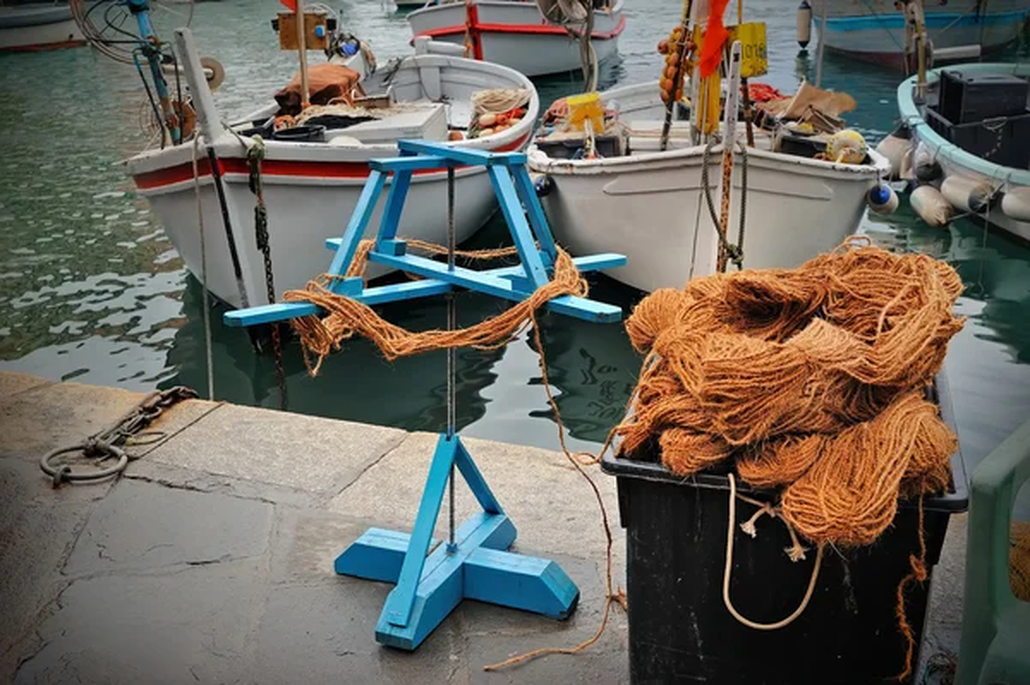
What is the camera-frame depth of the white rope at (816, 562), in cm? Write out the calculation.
Edges: (729, 474), (779, 629)
True span parallel to the image plane ~ 38.7 cm
Apparent span = sqrt((779 - 729)**2 + (629 - 474)**2) = 163 px
Focal length ~ 1020 px
Depth = focal length * true span / apparent span = 1020 * 38.7 / 163 = 242.2 cm
